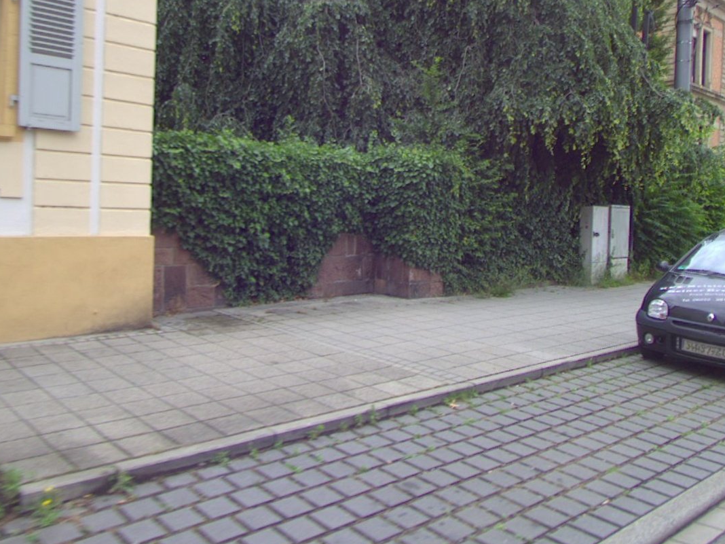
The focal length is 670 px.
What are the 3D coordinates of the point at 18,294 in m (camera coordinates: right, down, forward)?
(-3.07, 0.20, 5.83)

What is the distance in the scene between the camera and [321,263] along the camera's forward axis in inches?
365

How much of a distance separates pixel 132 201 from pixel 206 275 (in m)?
1.65

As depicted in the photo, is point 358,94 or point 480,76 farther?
point 480,76

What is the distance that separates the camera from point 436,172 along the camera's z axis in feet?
30.9

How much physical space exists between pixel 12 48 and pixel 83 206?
4.90 feet

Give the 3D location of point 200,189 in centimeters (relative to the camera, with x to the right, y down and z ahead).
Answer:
(-189, -92, 768)

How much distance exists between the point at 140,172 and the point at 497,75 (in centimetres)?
661

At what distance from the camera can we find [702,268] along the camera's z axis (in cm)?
722

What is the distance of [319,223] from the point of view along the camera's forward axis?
9.03 m

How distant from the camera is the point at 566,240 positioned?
1250 cm

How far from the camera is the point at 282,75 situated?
11.1 meters

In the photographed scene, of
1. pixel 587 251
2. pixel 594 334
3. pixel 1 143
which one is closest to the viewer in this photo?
pixel 1 143

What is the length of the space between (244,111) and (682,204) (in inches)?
383

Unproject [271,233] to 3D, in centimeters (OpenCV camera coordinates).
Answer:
(-120, -48, 868)

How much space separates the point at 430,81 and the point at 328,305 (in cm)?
483

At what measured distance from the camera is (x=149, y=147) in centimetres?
661

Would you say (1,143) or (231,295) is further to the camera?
(231,295)

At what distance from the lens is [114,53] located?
6.27 metres

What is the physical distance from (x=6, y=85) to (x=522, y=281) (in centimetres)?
853

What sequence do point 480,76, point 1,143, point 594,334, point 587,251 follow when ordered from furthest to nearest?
point 587,251 > point 480,76 > point 594,334 > point 1,143

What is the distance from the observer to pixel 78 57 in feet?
19.6
